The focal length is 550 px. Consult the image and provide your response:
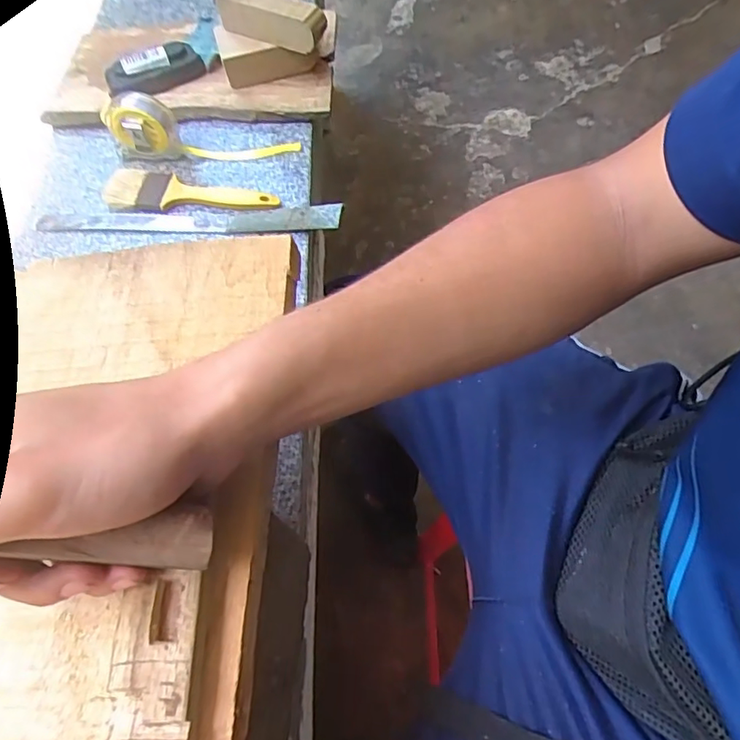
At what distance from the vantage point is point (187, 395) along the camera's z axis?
0.207 m

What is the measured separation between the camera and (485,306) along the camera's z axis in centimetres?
26.5

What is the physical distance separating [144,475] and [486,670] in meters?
0.316

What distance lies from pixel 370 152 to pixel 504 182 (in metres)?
0.349

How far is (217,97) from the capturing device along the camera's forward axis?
59.4 centimetres

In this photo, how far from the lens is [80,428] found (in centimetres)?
18.4

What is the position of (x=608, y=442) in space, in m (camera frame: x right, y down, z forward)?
(0.188, 0.057, 0.434)

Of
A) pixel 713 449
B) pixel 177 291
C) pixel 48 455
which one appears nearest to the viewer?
pixel 48 455

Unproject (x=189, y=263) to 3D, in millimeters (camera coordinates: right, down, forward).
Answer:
(-110, -65, 333)

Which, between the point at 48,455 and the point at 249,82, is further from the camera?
the point at 249,82

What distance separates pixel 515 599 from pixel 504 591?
0.011 metres

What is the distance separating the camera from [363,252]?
1.278 metres

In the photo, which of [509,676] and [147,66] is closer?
[509,676]

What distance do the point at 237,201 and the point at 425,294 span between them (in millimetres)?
339

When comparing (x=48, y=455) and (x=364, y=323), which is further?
(x=364, y=323)

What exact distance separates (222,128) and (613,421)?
490mm

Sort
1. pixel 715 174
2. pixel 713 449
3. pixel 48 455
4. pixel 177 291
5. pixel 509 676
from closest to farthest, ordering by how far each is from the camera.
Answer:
pixel 48 455 → pixel 715 174 → pixel 713 449 → pixel 177 291 → pixel 509 676

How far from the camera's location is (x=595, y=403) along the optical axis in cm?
44.8

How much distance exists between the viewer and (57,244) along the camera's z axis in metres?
0.526

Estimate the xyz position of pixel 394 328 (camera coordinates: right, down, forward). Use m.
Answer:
(0.011, -0.019, 0.250)

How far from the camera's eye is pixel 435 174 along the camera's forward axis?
134.2cm

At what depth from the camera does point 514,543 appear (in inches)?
16.73

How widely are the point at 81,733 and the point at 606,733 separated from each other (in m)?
0.308
